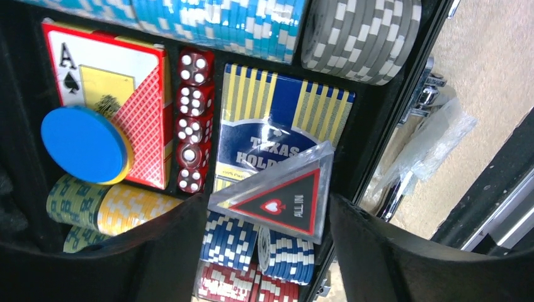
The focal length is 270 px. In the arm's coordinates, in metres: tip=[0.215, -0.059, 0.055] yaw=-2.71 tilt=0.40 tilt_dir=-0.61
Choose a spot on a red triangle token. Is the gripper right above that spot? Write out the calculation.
Red triangle token: pixel (283, 198)
Spot straight below the gripper: (268, 203)
Offset right in the picture ≈ 0.008 m
Offset up in the picture ≈ 0.006 m
Picture right, in the arm's axes = (cos(yaw), sin(yaw)) = (cos(-2.71), sin(-2.71)) = (-0.908, -0.418)
Picture up, in the arm's axes = (-sin(yaw), cos(yaw)) = (0.418, -0.908)
Move = offset right * picture right + offset up * picture up = 0.008 * (-0.908, -0.418) + 0.006 * (0.418, -0.908) = (-0.005, -0.009) m
New position = tip + move = (0.215, -0.059) + (-0.005, -0.009) = (0.210, -0.068) m
Length of the move = sqrt((-0.005)^2 + (-0.009)^2) = 0.010 m
Lined up (within 0.02 m)? 0.010 < 0.02, so yes
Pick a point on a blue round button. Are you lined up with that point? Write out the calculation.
Blue round button: pixel (85, 143)
Spot straight below the gripper: (268, 203)
Offset right in the picture ≈ -0.110 m
Offset up in the picture ≈ 0.025 m
Picture right, in the arm's axes = (cos(yaw), sin(yaw)) = (cos(-2.71), sin(-2.71)) = (-0.908, -0.418)
Picture up, in the arm's axes = (-sin(yaw), cos(yaw)) = (0.418, -0.908)
Move = offset right * picture right + offset up * picture up = -0.110 * (-0.908, -0.418) + 0.025 * (0.418, -0.908) = (0.110, 0.023) m
New position = tip + move = (0.215, -0.059) + (0.110, 0.023) = (0.325, -0.036) m
Length of the move = sqrt(0.110^2 + 0.023^2) = 0.112 m
Lined up (within 0.02 m)? 0.112 >= 0.02, so no
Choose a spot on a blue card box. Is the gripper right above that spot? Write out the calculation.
Blue card box: pixel (277, 119)
Spot straight below the gripper: (268, 203)
Offset right in the picture ≈ 0.000 m
Offset up in the picture ≈ 0.042 m
Picture right, in the arm's axes = (cos(yaw), sin(yaw)) = (cos(-2.71), sin(-2.71)) = (-0.908, -0.418)
Picture up, in the arm's axes = (-sin(yaw), cos(yaw)) = (0.418, -0.908)
Move = offset right * picture right + offset up * picture up = 0.000 * (-0.908, -0.418) + 0.042 * (0.418, -0.908) = (0.018, -0.038) m
New position = tip + move = (0.215, -0.059) + (0.018, -0.038) = (0.233, -0.097) m
Length of the move = sqrt(0.018^2 + (-0.038)^2) = 0.042 m
Lined up (within 0.02 m)? 0.042 >= 0.02, so no
